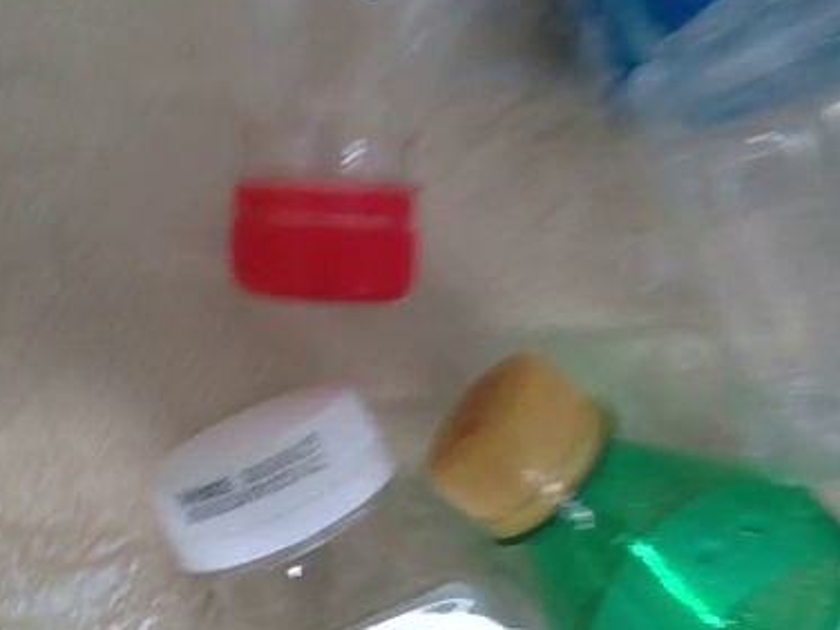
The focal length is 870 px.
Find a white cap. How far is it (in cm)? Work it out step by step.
Location: (278, 472)
Opposite edges: (164, 528), (376, 429)
Apparent size = √((376 - 164)² + (528 - 429)²) = 234 px
Real size ≈ 3.7 cm
Depth = focal length · real size / apparent size = 870 · 3.7 / 234 = 13.8 cm
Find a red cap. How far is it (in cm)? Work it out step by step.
Location: (307, 237)
Opposite edges: (233, 241), (414, 241)
Apparent size = 414 - 233 = 181 px
Real size ≈ 2.9 cm
Depth = focal length · real size / apparent size = 870 · 2.9 / 181 = 13.9 cm
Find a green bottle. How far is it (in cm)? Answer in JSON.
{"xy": [709, 599], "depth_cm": 14.8}
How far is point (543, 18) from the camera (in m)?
0.180
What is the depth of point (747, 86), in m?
0.132
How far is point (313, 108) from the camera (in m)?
0.169
